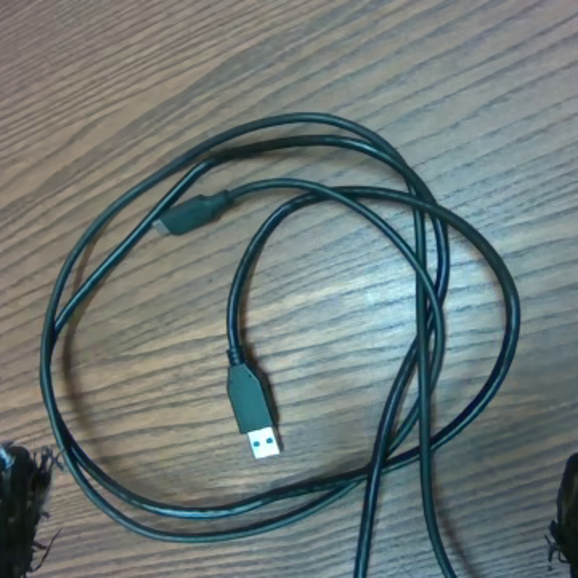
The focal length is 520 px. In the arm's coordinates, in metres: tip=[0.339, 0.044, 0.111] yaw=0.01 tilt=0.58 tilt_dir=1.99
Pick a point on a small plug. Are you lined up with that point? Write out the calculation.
Small plug: at (246, 384)
Spot straight below the gripper: (383, 403)
Gap right in the image ≈ -0.056 m
Gap up in the image ≈ 0.006 m
Image right, in the arm's axes = (cos(yaw), sin(yaw)) = (cos(0.01), sin(0.01)) = (1.000, 0.010)
Image up, in the arm's axes = (-sin(yaw), cos(yaw)) = (-0.010, 1.000)
Move = gap right × image right + gap up × image up = -0.056 × (1.000, 0.010) + 0.006 × (-0.010, 1.000) = (-0.056, 0.005) m
New position = tip + move = (0.339, 0.044) + (-0.056, 0.005) = (0.283, 0.049) m
Distance to move = √((-0.056)² + 0.005²) = 0.056 m
Lined up (within 0.02 m)? 0.056 ≥ 0.02, so no
